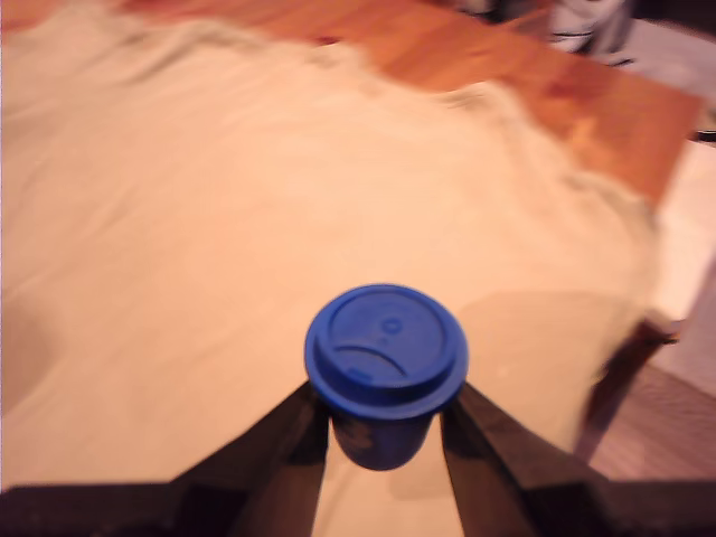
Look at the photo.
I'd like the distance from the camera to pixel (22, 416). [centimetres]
Around 23.6 centimetres.
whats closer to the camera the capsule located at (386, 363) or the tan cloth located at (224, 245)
The capsule.
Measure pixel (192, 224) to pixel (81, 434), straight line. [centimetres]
Around 14.1 centimetres.
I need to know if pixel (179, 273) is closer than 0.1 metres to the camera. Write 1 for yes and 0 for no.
0
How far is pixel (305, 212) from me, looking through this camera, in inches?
Around 13.3 inches.
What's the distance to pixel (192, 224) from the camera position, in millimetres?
Around 324 millimetres.
